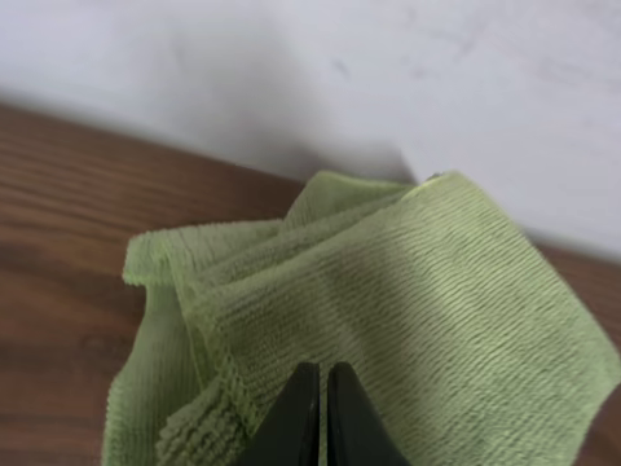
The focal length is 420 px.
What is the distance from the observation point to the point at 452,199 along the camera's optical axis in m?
0.172

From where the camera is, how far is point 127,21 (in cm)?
22.2

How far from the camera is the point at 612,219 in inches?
11.42

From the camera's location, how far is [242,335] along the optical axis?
120 mm

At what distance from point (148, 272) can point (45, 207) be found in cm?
8.4

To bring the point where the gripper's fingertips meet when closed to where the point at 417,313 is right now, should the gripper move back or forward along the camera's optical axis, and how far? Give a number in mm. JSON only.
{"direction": "forward", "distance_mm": 45}

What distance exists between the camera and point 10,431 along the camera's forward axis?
16.8cm

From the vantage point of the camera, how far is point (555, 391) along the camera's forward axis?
14.5 cm

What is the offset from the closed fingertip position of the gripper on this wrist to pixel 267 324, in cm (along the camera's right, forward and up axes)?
(-1.4, 2.9, 0.7)

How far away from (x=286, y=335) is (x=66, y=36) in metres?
0.216

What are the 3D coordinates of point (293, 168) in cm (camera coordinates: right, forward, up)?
(-1.2, 29.5, 4.5)

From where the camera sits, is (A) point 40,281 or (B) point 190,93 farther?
(B) point 190,93

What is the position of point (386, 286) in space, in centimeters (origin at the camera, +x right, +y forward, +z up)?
(2.6, 14.2, -1.8)

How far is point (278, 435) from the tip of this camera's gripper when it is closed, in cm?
3.4

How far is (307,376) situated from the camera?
0.277 ft

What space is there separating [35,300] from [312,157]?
17.6cm

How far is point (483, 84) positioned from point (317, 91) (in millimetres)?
91

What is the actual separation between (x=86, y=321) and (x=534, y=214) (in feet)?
0.940

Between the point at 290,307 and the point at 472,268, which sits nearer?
the point at 290,307

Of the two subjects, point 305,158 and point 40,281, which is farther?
point 305,158

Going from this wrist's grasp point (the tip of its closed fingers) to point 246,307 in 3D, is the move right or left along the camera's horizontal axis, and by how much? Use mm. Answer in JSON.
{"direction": "left", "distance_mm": 20}

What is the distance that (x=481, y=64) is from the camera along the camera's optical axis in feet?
0.699

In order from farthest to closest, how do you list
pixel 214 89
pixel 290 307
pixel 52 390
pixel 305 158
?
1. pixel 305 158
2. pixel 214 89
3. pixel 52 390
4. pixel 290 307

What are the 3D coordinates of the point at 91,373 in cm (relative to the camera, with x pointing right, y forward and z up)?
(-9.5, 18.3, -6.1)

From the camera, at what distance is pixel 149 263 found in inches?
6.65

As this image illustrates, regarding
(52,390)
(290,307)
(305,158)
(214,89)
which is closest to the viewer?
(290,307)

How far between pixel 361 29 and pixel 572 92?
0.383ft
